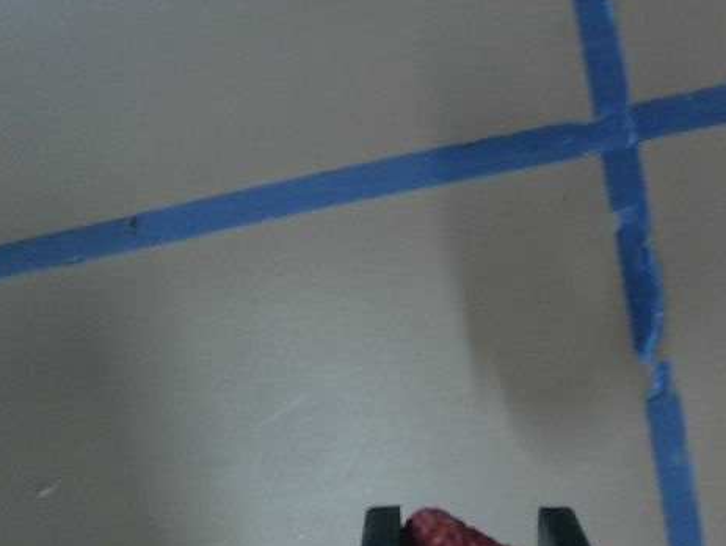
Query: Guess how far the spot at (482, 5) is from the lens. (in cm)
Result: The camera is 18.9 cm from the spot at (482, 5).
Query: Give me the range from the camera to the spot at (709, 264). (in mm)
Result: Estimated at 186 mm.
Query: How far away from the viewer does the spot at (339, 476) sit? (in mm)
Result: Maybe 212 mm.
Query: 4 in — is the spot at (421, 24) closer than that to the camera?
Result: No.
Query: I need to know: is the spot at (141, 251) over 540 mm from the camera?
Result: No.
